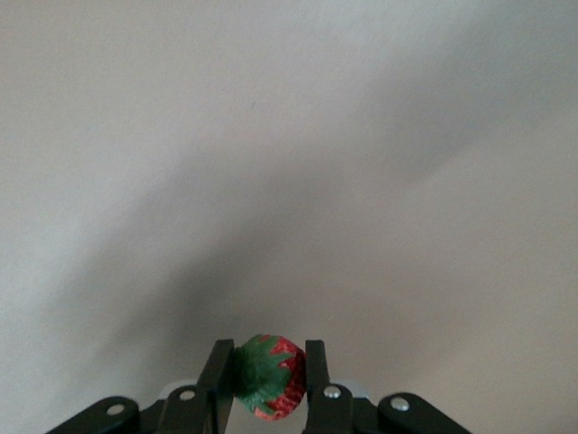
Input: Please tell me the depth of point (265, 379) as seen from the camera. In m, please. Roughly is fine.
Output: roughly 0.15 metres
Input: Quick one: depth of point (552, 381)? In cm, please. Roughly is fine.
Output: roughly 34 centimetres
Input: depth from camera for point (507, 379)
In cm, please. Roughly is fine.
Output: roughly 34 centimetres
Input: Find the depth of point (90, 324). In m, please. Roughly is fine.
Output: roughly 0.34 metres
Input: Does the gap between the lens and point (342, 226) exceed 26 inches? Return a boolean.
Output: false
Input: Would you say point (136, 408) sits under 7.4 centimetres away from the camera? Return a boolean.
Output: false
